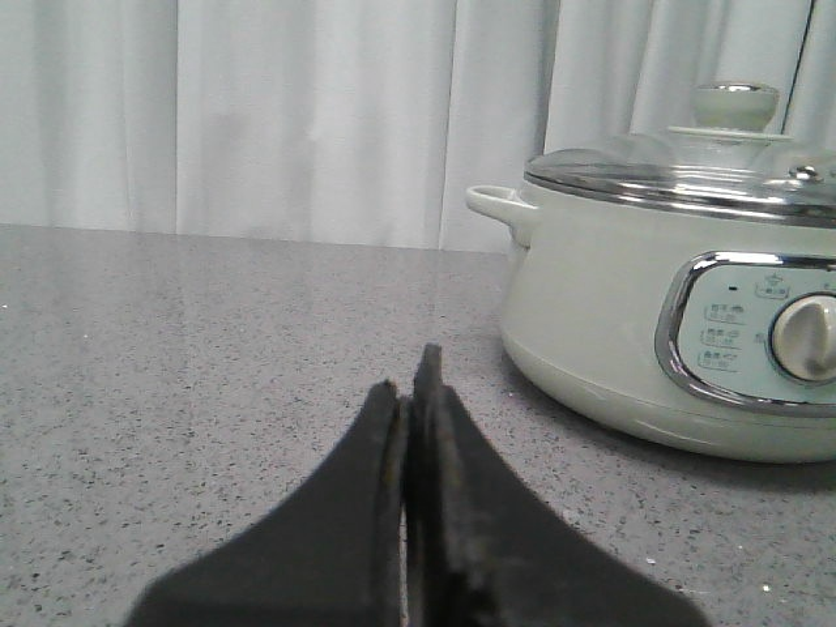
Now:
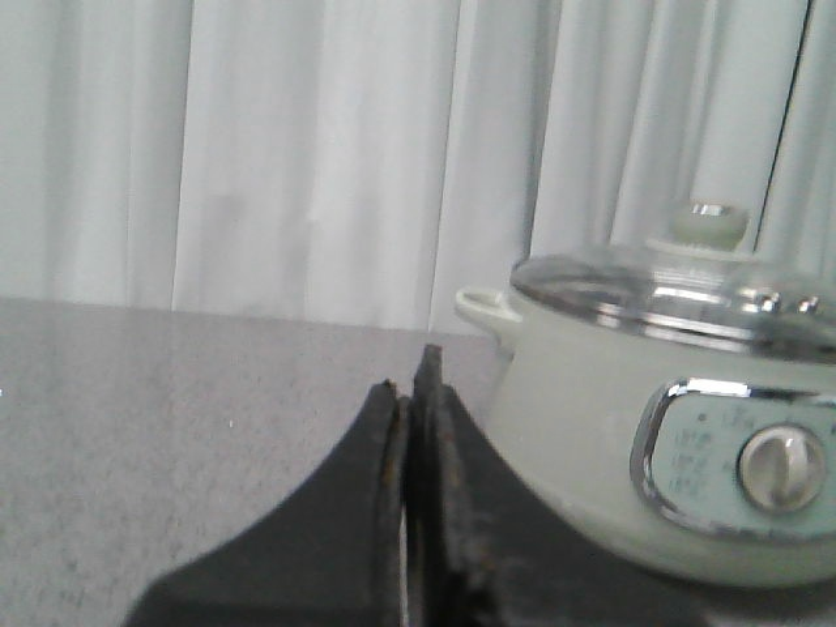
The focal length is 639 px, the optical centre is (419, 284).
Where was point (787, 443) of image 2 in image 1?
[825, 310]
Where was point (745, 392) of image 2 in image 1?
[779, 261]
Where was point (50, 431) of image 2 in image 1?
[61, 340]
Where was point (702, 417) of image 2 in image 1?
[732, 288]
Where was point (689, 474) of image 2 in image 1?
[718, 348]
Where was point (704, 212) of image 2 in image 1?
[731, 90]
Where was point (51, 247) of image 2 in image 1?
[49, 171]
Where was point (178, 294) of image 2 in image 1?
[181, 217]
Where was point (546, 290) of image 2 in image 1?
[564, 173]
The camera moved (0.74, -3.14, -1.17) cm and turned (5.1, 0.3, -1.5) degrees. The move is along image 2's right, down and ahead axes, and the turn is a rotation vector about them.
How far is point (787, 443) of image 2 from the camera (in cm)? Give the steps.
Same point in image 1: (825, 310)
Lens distortion: small
With the camera's turn undone = (825, 310) rotated by (-5.1, -0.3, 1.5) degrees = (822, 378)
Shift in y = 378 - 443 = -65 px
Pixels from centre = 378 - 284 = 94 px
Depth = (focal length * move down - pixels from centre * move ahead) / shift = (639 * (-3.14) - 94 * (-1.17)) / (-65) = (-2006.46 - (-109.98)) / (-65) = -1896.48 / (-65) = 29.2 cm
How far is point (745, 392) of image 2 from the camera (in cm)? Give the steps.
Same point in image 1: (779, 261)
Lens distortion: small
With the camera's turn undone = (779, 261) rotated by (-5.1, -0.3, 1.5) degrees = (775, 327)
Shift in y = 327 - 392 = -65 px
Pixels from centre = 327 - 284 = 43 px
Depth = (focal length * move down - pixels from centre * move ahead) / shift = (639 * (-3.14) - 43 * (-1.17)) / (-65) = (-2006.46 - (-50.31)) / (-65) = -1956.15 / (-65) = 30.1 cm
